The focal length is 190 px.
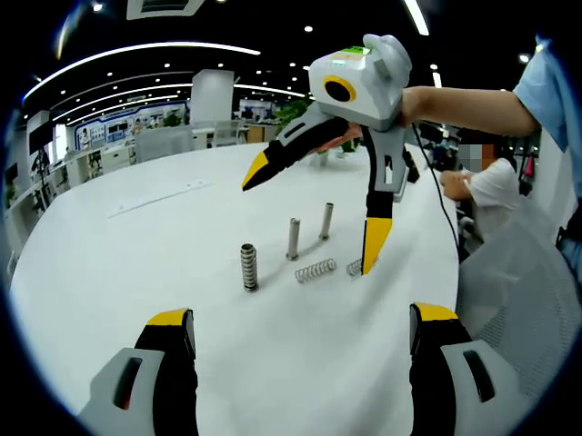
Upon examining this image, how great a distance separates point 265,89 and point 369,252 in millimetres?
6619

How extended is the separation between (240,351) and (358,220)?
31.7 cm

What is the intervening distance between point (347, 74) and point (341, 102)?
3.6cm

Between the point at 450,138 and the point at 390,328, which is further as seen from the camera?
the point at 450,138

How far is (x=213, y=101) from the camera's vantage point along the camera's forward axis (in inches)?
154.00

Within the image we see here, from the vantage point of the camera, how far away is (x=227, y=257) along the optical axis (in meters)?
0.245

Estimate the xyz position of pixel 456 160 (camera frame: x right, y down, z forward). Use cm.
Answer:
(401.3, -156.2, 355.6)

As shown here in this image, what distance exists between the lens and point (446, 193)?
2.143ft

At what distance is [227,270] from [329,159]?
0.807 meters

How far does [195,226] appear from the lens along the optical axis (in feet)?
0.973

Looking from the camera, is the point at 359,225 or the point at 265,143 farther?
the point at 265,143

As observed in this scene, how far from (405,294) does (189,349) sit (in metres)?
0.238

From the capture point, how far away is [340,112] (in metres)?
0.155

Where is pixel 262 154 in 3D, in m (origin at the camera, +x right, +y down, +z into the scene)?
(-0.041, -0.075, 0.207)

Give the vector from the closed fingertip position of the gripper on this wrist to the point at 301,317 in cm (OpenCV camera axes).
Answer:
(-0.1, 3.9, 6.3)

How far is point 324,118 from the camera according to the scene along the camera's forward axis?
0.582 feet

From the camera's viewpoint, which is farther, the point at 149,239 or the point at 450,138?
the point at 450,138

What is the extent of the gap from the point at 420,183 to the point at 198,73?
5478mm

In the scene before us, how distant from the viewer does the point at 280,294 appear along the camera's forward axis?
20.2 cm

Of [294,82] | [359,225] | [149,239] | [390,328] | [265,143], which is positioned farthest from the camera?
[294,82]

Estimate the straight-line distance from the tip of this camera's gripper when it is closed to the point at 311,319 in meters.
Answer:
0.074

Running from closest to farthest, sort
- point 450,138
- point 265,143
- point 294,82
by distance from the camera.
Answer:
point 265,143, point 450,138, point 294,82

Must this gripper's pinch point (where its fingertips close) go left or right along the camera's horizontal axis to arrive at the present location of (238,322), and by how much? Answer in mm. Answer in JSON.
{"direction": "left", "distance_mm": 63}

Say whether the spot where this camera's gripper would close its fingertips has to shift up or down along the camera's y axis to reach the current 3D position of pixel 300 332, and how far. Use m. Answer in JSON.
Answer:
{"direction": "down", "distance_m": 0.048}

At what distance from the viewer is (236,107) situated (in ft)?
16.295

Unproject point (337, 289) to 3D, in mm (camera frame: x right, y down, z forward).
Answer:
(46, 81, 216)

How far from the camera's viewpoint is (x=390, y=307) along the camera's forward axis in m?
0.192
